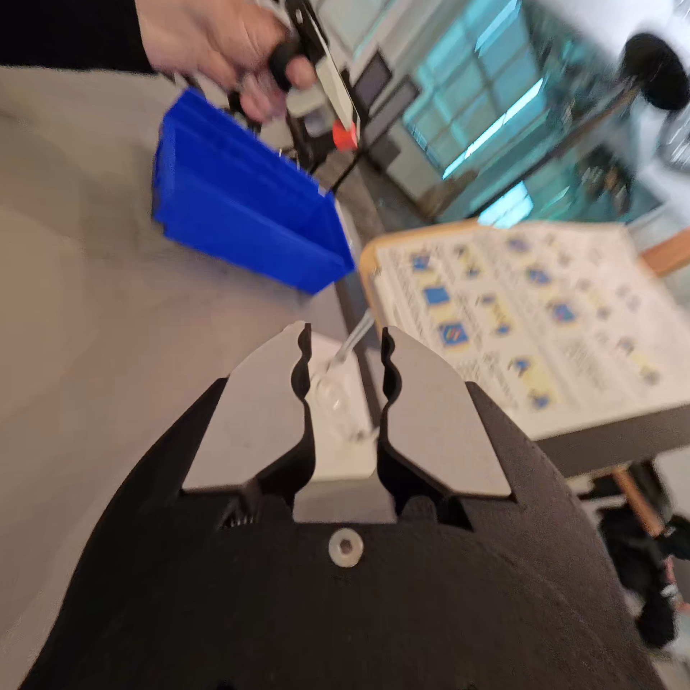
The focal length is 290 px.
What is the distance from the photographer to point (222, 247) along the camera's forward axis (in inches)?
16.33

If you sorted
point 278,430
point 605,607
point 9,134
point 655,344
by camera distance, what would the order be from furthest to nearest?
1. point 655,344
2. point 9,134
3. point 278,430
4. point 605,607

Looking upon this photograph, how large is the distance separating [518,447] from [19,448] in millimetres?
310

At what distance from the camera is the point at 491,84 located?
4.944 meters

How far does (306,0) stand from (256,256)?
0.273 m

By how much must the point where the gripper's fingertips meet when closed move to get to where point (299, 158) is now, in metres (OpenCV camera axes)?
(-0.152, -0.621, 0.829)

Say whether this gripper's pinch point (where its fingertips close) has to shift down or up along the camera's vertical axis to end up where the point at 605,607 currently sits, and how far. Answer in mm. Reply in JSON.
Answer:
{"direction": "down", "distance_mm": 50}

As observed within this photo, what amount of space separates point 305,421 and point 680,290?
4.303 metres

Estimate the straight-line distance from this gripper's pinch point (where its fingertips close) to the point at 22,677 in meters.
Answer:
0.273

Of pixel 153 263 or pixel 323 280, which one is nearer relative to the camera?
pixel 153 263

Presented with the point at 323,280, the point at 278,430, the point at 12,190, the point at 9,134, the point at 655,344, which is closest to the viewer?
the point at 278,430

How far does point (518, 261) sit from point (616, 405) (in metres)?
0.203

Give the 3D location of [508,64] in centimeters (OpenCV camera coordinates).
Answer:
(268.3, -461.4, 475.5)

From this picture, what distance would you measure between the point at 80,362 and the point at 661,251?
2990 millimetres

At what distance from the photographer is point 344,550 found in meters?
0.053

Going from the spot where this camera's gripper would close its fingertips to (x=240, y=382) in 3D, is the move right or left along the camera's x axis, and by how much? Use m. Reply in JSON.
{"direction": "left", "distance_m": 0.034}

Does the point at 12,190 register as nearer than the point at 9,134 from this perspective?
Yes

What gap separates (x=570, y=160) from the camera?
4.191 meters

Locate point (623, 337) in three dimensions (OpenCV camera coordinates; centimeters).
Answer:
(33.4, -0.9, 34.7)

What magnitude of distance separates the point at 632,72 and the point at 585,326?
6.338 feet

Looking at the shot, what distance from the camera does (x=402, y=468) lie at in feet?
0.228

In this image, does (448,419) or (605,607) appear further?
(448,419)

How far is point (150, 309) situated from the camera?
32.1cm

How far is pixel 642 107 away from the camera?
250.8cm

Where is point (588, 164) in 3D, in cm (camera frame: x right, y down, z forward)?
(337.6, -250.3, 402.0)

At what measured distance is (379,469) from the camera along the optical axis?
77 millimetres

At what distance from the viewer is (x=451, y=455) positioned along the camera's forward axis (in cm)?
7.1
